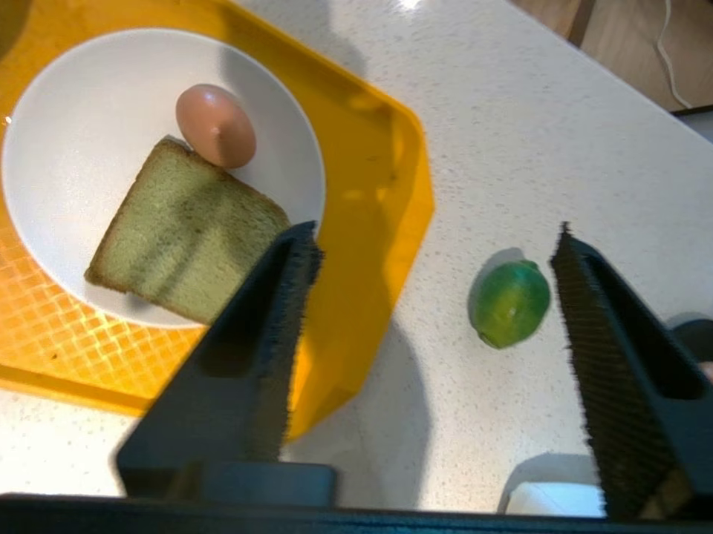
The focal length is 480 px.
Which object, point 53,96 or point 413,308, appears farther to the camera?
point 413,308

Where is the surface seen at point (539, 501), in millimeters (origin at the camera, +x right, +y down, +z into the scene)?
(182, 235, 458)

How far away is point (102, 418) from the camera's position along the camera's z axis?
1.206 ft

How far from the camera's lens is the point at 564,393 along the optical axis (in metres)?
0.533

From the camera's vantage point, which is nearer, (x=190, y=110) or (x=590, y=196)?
(x=190, y=110)

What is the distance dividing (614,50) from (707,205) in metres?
0.998

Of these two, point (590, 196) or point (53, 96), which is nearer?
point (53, 96)

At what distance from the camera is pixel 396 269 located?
403 millimetres

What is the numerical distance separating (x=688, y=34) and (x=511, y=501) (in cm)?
162.2

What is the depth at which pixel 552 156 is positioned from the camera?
1.571ft

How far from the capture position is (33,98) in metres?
0.313

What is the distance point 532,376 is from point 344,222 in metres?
0.277

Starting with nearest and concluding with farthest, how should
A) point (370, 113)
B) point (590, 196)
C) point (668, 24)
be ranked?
point (370, 113) < point (590, 196) < point (668, 24)

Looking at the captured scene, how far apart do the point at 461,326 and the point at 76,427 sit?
1.093ft

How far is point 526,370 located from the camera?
0.506 metres

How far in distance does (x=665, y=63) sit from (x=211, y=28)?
5.182 feet

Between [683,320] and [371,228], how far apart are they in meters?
0.449

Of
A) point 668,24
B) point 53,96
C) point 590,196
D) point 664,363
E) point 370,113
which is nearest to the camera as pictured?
point 664,363

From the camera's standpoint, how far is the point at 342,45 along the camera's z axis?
0.391m

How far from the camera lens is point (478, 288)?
46.7 cm

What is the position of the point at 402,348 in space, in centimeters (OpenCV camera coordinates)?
(4.3, 7.7, 44.6)

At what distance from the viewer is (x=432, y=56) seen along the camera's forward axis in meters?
0.419

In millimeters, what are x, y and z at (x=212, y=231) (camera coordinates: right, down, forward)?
(-103, -25, 348)
